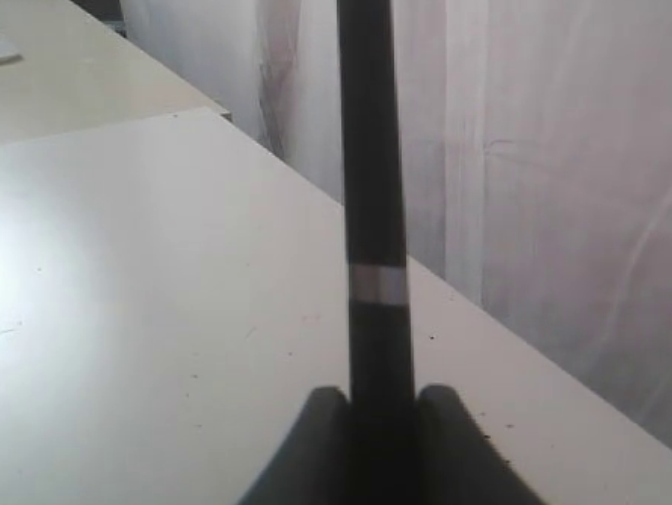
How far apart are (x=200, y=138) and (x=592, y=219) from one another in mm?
481

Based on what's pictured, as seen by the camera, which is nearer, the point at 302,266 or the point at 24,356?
the point at 24,356

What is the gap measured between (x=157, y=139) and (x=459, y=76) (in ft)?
1.235

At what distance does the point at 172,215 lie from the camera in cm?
68.8

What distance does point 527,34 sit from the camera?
0.576 metres

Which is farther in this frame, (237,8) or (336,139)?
(237,8)

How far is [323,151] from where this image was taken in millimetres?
1006

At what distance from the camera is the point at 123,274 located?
0.594 meters

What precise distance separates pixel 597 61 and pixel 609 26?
26mm

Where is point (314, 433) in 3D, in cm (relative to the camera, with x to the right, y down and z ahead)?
(-0.3, 2.5, 10.2)

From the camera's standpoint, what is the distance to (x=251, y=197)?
2.342 feet

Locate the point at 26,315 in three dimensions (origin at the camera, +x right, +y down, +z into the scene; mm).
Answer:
(-222, 45, 550)

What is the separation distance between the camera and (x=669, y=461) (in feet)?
1.278

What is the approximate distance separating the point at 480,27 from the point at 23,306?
425mm

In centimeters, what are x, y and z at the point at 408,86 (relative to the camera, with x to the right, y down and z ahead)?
(7.4, -16.9, 75.8)

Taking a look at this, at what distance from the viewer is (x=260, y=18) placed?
1.099 m

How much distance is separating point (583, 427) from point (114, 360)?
0.971 feet

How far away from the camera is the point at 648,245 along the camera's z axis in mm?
518

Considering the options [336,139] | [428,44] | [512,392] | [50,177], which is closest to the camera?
[512,392]

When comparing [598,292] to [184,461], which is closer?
[184,461]

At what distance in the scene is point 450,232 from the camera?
754 millimetres

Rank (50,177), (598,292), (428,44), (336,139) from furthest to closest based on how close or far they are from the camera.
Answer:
1. (336,139)
2. (50,177)
3. (428,44)
4. (598,292)

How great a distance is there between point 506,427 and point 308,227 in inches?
11.42
